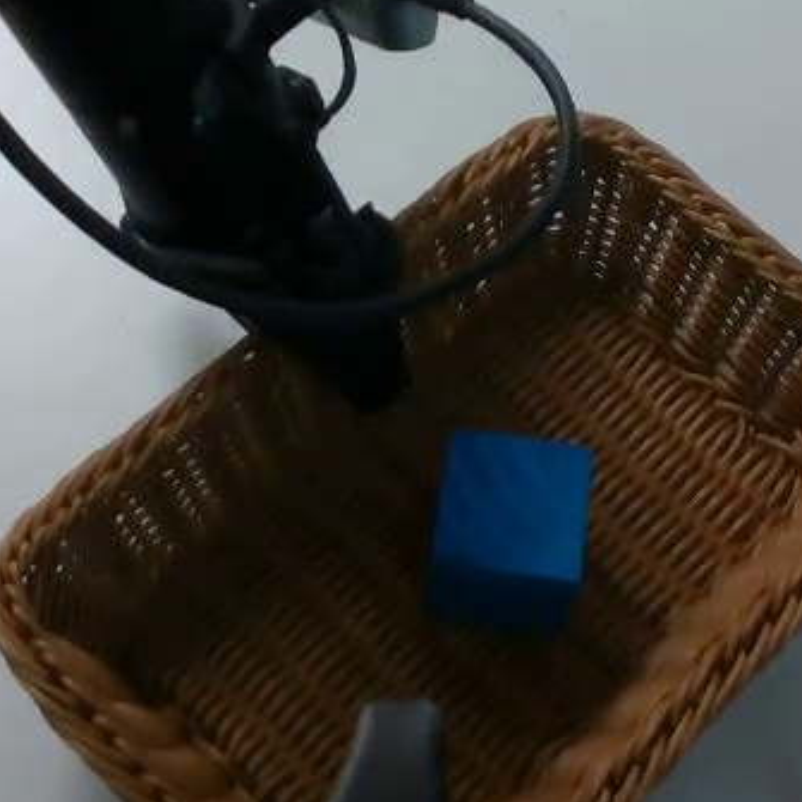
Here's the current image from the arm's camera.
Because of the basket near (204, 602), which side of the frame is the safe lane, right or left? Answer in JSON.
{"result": "right"}

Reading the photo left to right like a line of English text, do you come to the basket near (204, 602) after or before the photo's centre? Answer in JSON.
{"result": "before"}

